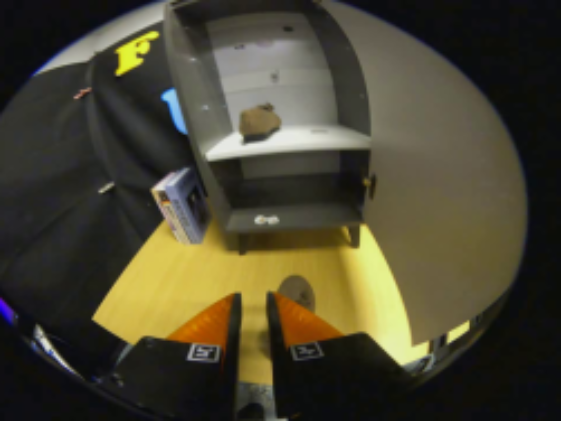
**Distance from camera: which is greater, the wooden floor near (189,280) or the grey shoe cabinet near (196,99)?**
wooden floor

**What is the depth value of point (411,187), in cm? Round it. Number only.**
23

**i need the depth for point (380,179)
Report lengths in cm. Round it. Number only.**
33

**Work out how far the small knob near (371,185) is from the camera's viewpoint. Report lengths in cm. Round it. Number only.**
37

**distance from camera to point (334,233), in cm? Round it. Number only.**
60

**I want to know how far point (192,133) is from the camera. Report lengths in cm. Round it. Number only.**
30

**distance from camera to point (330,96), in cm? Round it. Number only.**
49

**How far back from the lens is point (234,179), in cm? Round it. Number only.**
57

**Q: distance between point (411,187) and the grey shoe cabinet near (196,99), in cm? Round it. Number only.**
42

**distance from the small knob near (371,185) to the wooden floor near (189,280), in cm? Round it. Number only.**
53

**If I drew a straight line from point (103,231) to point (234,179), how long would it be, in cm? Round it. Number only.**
67

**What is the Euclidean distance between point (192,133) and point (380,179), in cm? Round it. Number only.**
36

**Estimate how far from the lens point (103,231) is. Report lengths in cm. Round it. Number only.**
58

